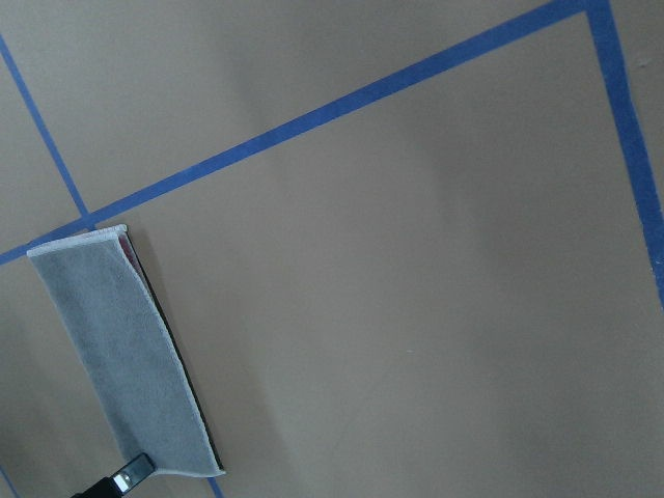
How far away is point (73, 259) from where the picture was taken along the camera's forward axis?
43.2cm

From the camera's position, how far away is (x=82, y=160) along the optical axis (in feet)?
1.281

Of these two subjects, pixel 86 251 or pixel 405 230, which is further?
pixel 86 251

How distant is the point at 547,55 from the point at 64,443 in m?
0.609

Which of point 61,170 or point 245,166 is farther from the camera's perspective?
point 61,170

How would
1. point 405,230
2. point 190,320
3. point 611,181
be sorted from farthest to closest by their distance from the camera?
point 190,320
point 405,230
point 611,181

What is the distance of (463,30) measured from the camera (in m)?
0.247

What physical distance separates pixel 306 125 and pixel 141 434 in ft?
1.186

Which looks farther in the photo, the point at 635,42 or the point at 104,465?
the point at 104,465

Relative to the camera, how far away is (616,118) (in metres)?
0.233

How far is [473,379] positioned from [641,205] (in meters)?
0.142

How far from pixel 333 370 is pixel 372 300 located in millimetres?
70

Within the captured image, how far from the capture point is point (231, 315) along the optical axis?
378 millimetres

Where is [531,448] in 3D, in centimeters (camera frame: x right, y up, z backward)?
(12.9, -13.0, -30.9)

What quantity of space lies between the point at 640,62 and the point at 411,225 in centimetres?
13.9

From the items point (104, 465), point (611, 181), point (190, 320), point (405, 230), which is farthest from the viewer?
point (104, 465)

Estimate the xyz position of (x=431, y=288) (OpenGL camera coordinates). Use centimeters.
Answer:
(6.2, -2.6, -30.1)

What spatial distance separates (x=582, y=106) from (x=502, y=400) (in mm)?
183

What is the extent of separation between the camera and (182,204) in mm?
362

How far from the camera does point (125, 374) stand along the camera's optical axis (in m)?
0.458

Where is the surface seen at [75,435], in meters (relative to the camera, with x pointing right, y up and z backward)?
(-0.287, -0.210, -0.533)

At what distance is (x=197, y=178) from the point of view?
0.348 m

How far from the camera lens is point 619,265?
0.830 ft
